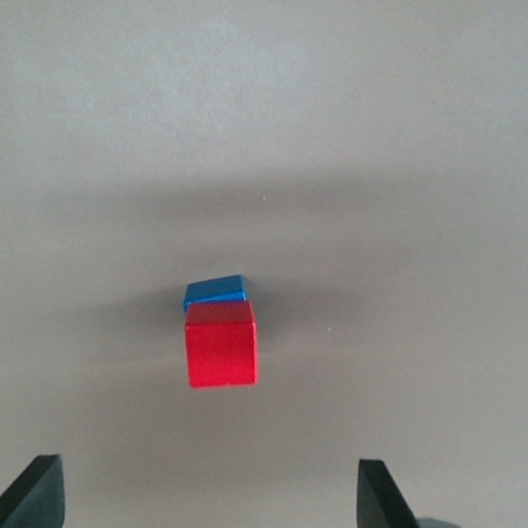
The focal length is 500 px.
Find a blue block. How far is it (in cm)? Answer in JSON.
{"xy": [216, 291], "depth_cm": 40.4}
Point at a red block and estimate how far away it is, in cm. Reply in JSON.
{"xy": [219, 342], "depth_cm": 35.1}
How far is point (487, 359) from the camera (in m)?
0.478
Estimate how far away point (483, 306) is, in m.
0.461
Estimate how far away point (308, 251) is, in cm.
43.5
